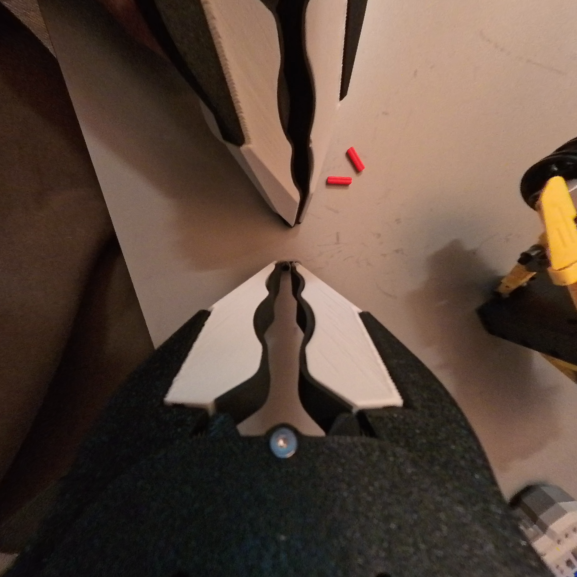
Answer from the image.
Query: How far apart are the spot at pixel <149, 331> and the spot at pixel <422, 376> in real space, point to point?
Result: 16.8 cm
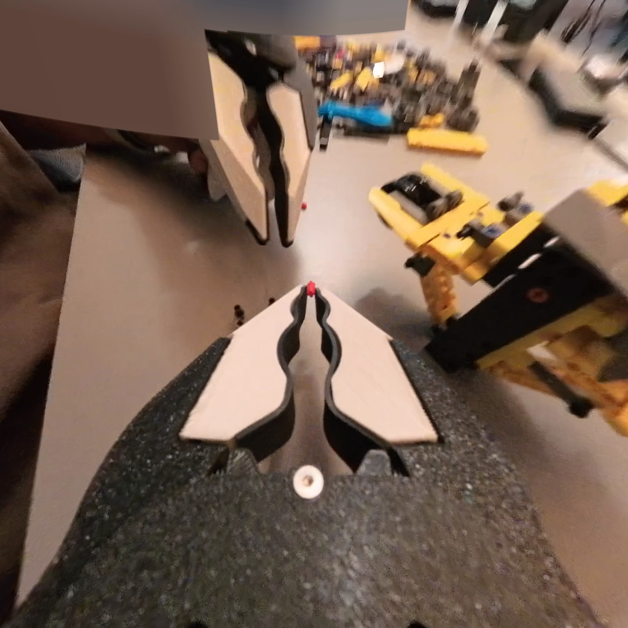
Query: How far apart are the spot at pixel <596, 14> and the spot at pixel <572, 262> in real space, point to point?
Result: 494.8 cm
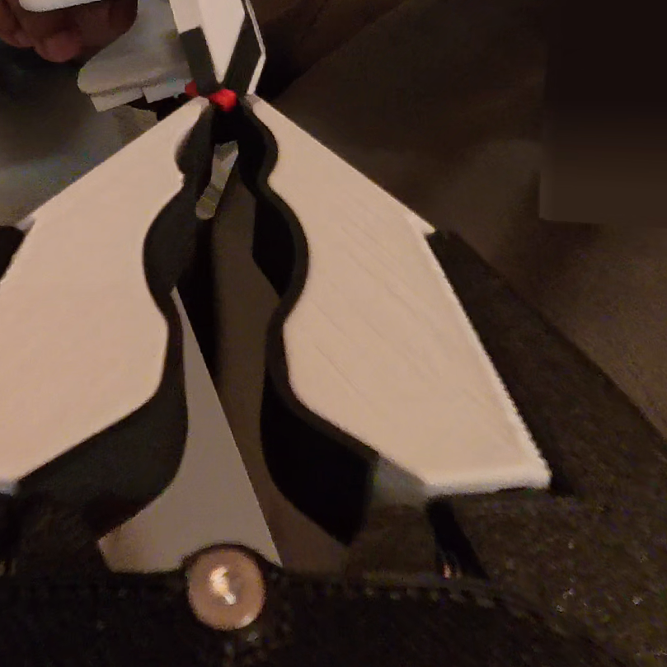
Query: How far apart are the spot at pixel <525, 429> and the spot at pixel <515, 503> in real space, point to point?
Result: 0.8 cm
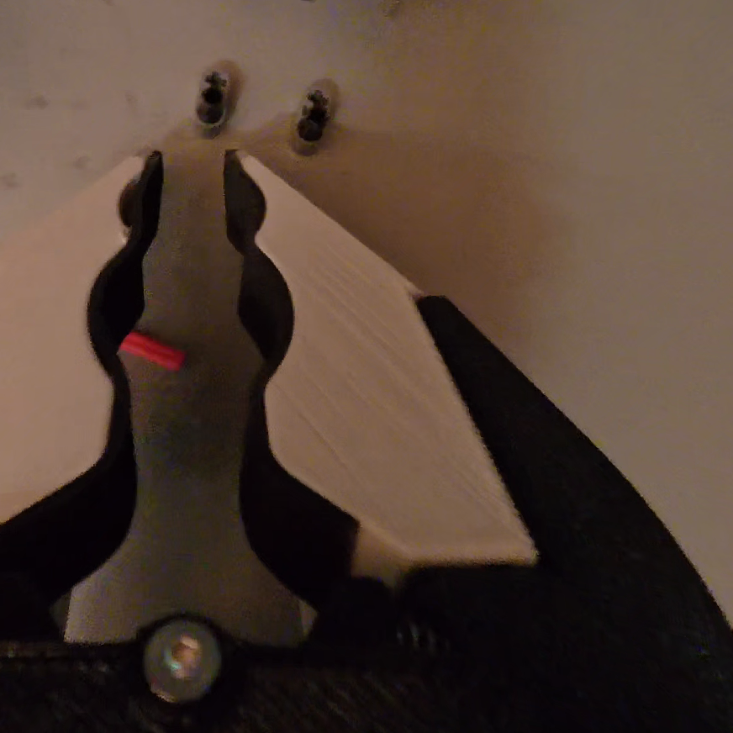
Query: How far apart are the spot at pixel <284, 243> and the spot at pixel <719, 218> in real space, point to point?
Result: 13.2 cm
